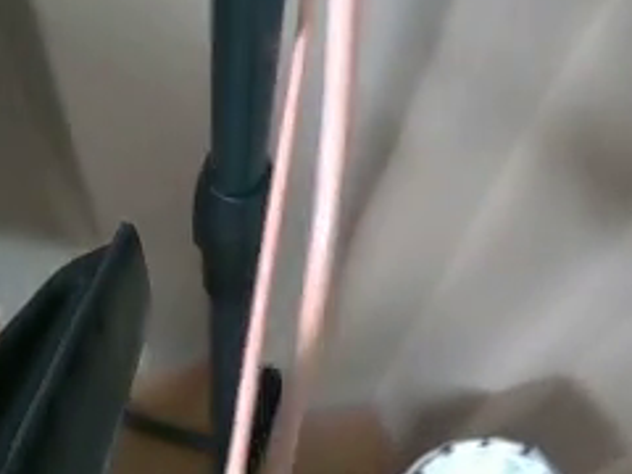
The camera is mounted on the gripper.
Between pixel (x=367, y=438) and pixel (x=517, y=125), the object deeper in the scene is pixel (x=367, y=438).
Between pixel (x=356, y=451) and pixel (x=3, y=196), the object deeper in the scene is pixel (x=356, y=451).
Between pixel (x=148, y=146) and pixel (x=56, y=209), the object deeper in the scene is pixel (x=56, y=209).
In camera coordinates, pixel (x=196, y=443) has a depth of 1096 mm.
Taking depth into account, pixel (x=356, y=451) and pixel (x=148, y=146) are 619 mm apart.
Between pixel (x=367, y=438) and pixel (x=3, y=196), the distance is 549 mm.
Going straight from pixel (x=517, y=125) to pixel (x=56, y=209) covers 564 mm.
